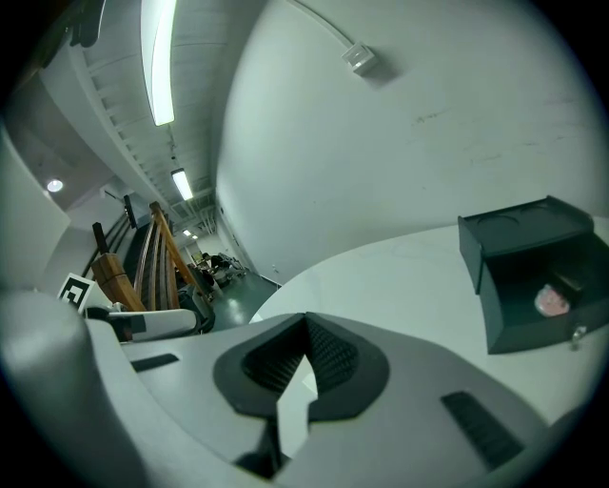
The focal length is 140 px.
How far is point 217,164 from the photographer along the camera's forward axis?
185.3 centimetres

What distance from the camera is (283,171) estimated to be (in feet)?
2.65

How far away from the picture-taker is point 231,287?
3.24 m

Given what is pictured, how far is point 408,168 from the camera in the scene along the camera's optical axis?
1.152 feet

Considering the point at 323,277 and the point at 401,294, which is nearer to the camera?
the point at 401,294

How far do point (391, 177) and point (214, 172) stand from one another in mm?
2793

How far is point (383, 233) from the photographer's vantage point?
0.52 m

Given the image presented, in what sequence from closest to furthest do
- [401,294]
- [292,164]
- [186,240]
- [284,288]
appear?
[401,294]
[284,288]
[292,164]
[186,240]

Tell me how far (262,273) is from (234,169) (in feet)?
6.21

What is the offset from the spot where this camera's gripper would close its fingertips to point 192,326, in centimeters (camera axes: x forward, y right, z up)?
(2.1, -12.0, -4.4)

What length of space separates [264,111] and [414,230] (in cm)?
99.4

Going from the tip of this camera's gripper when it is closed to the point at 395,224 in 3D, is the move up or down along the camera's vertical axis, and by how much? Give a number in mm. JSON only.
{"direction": "up", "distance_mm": 120}

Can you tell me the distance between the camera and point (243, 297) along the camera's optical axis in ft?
7.94

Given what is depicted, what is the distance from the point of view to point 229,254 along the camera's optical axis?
4345 mm

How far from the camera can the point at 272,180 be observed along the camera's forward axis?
94.3 centimetres

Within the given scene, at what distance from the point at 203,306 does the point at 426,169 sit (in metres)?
2.81

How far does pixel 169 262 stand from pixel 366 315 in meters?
2.80

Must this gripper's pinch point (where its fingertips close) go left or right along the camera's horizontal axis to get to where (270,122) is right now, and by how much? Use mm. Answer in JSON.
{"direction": "left", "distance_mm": 179}

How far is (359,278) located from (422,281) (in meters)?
0.14

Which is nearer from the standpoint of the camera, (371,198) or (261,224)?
(371,198)

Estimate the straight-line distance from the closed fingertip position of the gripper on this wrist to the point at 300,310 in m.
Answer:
0.25

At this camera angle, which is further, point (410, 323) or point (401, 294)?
point (401, 294)

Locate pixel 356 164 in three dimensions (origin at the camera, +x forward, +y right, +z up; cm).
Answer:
(47.6, 19.8, 29.0)

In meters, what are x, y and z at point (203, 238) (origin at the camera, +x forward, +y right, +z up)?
(4.191, -3.296, 0.133)

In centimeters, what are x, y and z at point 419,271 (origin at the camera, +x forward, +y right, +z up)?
(25.3, 24.6, -6.0)

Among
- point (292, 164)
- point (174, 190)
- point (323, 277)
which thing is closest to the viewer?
point (323, 277)

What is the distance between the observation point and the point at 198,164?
6.999 feet
